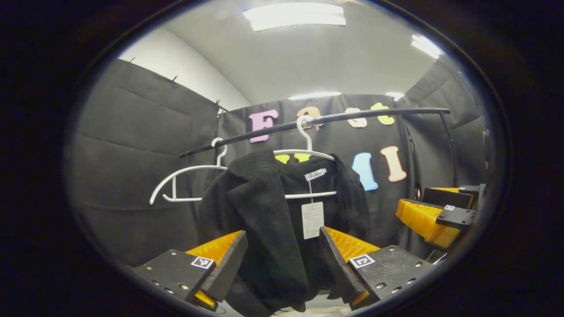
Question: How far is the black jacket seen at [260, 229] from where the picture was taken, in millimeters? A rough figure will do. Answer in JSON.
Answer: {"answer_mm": 174}

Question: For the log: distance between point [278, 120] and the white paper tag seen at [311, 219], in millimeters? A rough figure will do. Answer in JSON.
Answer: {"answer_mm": 1090}

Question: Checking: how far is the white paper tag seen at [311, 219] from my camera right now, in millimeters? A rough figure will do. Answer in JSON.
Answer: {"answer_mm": 276}

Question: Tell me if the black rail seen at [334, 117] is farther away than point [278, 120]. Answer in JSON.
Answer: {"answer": false}

